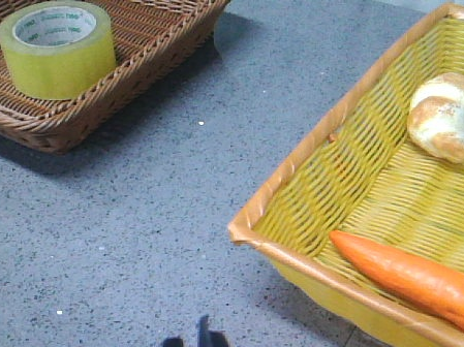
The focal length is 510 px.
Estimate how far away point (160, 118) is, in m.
0.509
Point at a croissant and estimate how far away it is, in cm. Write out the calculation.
Location: (457, 104)
Edges: (463, 75), (463, 161)
Size in pixels = 161 − 75 = 86 px
Real size ≈ 7.5 cm
Depth = focal length × real size / size in pixels = 510 × 7.5 / 86 = 44.5 cm
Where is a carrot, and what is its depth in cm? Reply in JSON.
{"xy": [428, 283], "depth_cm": 31.5}
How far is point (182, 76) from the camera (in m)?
0.557
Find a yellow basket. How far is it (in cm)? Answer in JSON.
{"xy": [292, 196], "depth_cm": 34.5}
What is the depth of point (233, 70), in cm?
56.3
